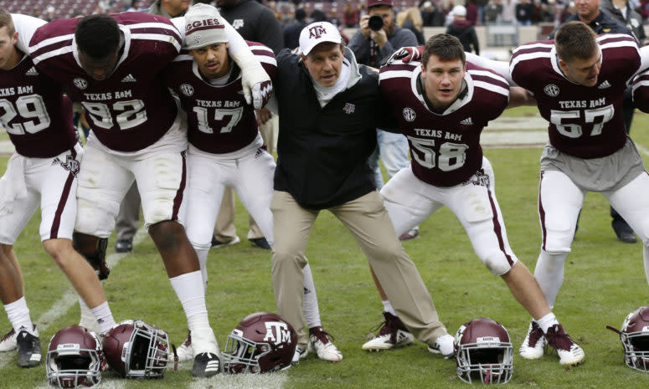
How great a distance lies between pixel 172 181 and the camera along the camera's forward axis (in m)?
8.21

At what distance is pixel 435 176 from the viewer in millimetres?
8367

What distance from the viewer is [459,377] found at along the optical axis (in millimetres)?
7562

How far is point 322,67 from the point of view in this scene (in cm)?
782

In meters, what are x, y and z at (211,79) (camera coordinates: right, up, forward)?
(-0.55, 0.56, 8.09)

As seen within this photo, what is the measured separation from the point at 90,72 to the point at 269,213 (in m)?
1.24

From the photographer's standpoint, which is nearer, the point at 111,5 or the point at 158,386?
the point at 158,386

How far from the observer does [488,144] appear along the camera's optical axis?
2284cm

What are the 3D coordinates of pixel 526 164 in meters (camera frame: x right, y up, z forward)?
(2.37, 0.35, 19.59)

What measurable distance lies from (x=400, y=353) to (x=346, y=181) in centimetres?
97

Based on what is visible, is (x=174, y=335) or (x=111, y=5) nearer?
(x=174, y=335)

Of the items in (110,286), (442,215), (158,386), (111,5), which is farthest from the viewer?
(111,5)

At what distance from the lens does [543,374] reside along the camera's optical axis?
7.65 metres

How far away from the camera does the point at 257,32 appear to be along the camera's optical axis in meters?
12.1

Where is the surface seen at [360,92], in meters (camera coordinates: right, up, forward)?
(0.17, 0.50, 8.09)

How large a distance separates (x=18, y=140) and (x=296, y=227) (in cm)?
159

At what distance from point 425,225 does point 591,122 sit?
239 inches

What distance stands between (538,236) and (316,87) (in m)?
5.54

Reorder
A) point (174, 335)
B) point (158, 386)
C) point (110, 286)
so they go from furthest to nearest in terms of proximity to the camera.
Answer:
1. point (110, 286)
2. point (174, 335)
3. point (158, 386)

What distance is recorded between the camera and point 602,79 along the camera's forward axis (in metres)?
7.96

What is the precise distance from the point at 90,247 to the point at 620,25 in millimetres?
4566

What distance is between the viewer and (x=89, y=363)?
747cm

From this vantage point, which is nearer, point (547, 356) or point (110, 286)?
point (547, 356)
